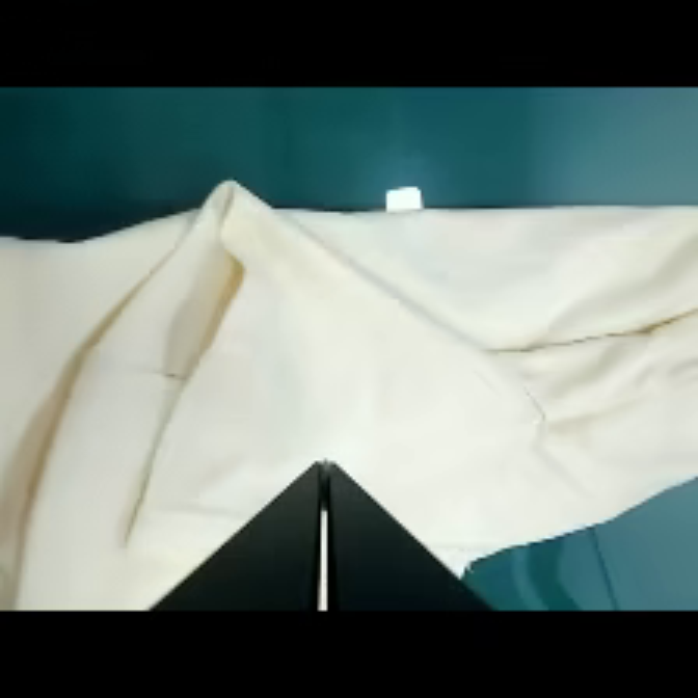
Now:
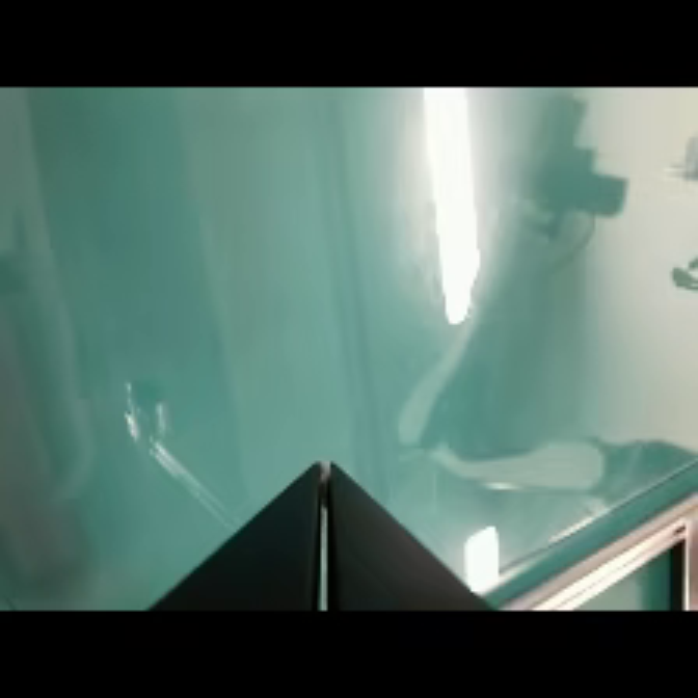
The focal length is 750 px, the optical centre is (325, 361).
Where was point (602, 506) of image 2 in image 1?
out of view
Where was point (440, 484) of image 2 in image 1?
out of view
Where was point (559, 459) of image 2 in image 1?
out of view
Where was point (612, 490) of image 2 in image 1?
out of view
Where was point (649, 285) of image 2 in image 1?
out of view
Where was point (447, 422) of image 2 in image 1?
out of view
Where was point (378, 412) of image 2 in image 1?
out of view
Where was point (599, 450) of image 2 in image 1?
out of view
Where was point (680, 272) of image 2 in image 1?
out of view
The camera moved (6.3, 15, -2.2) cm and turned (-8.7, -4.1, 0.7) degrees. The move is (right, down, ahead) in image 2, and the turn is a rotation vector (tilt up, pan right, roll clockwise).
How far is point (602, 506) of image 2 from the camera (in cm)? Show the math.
In image 1: out of view, so can't triangulate
Estimated depth ≈ 56.8 cm
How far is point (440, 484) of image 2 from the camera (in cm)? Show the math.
In image 1: out of view, so can't triangulate
Estimated depth ≈ 47.6 cm
